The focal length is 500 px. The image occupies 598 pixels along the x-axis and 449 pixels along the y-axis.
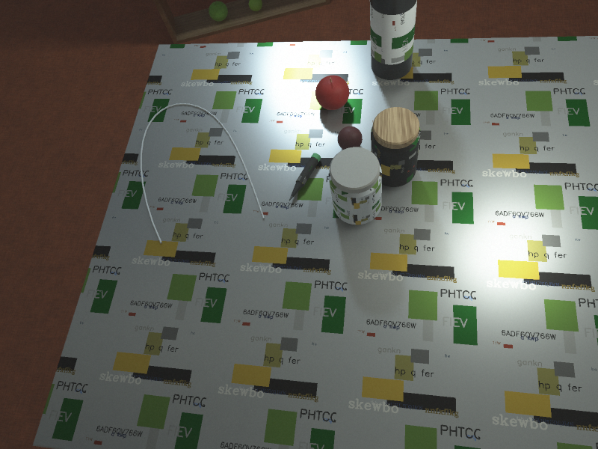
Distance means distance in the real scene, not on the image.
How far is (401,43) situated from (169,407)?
0.69 meters

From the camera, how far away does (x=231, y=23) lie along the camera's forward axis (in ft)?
7.25

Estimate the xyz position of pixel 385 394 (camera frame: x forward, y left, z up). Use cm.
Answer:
(69.2, -12.0, -23.6)

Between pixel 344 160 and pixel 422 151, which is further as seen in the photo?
pixel 422 151

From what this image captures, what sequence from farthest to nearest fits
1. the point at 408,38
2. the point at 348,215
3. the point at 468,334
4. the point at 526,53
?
1. the point at 526,53
2. the point at 408,38
3. the point at 348,215
4. the point at 468,334

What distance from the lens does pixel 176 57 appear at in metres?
1.03

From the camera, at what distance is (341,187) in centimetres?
71.4

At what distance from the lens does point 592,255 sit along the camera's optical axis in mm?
734

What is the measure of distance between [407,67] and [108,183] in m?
1.40

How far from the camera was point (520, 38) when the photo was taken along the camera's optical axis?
0.93m

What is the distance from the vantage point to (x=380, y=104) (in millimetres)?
908

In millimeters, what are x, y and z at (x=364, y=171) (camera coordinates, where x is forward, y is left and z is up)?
(717, -94, 76)

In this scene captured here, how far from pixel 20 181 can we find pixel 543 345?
2002mm

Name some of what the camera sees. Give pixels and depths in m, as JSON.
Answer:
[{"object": "marker", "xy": [306, 173], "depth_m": 0.848}, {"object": "jar", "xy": [396, 144], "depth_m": 0.721}]

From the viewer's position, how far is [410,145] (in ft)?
2.41

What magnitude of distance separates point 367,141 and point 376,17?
0.661 feet

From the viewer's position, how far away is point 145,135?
0.95 meters

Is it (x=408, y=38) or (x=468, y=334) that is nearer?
(x=468, y=334)
